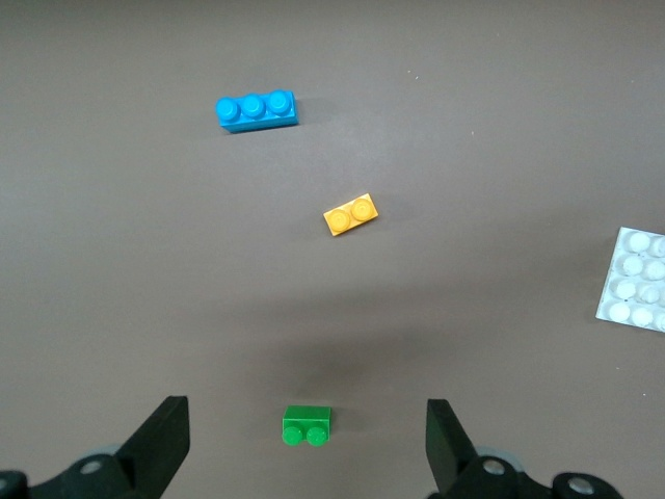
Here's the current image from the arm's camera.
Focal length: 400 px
Measured along the approach axis, the fingertips are short of the blue brick seen at (273, 109) by 33.4 centimeters.
In the end effector's own frame, reaching the green brick seen at (303, 421) takes a move of 3.2 centimeters to the left, 19.0 centimeters down and 35.0 centimeters forward.
Depth-wise, along the approach, the small yellow-orange plastic block lies in front of the fingers by 34.0 centimeters.
The TCP must translate sideways to align with the blue brick seen at (273, 109), by 6.4 centimeters to the left.
With the gripper as reference, the small yellow-orange plastic block sits to the right.
